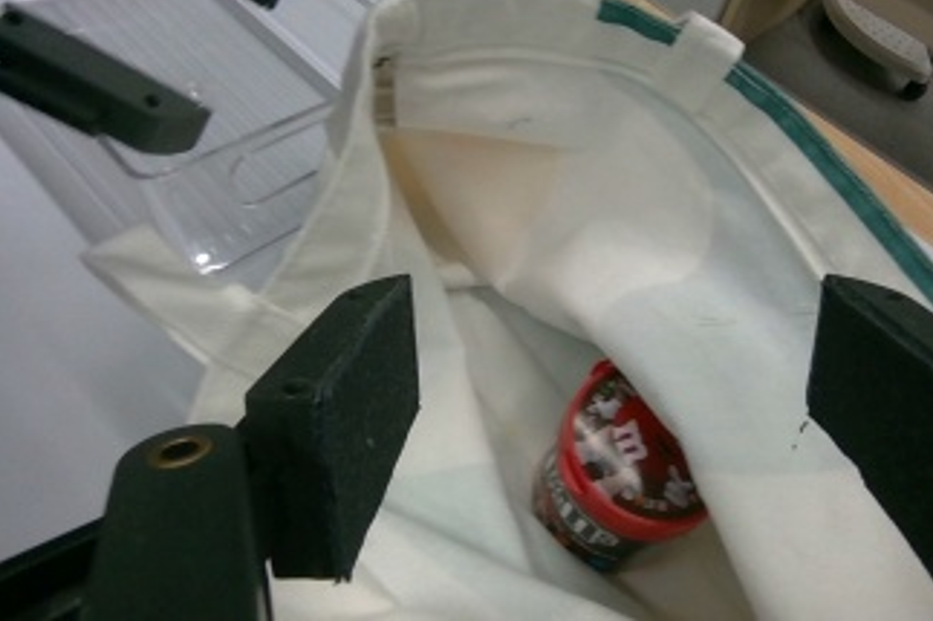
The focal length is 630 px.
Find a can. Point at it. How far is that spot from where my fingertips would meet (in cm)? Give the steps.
Where the fingertips would meet: pixel (611, 310), depth: about 11.2 cm
Can: pixel (616, 498), depth: about 21.2 cm
Forward = object depth - fingertip depth = 21.2 - 11.2 = 10.0 cm
Right of the fingertips: about 1.0 cm
Down from the fingertips: about 6.9 cm
Distance = sqrt(forward^2 + right^2 + down^2) = sqrt(10.0^2 + 1.0^2 + 6.9^2) = 12.2 cm
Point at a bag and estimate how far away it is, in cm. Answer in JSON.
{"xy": [610, 203], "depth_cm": 28.7}
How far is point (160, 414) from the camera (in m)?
0.27
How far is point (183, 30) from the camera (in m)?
0.41
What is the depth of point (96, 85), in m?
0.14
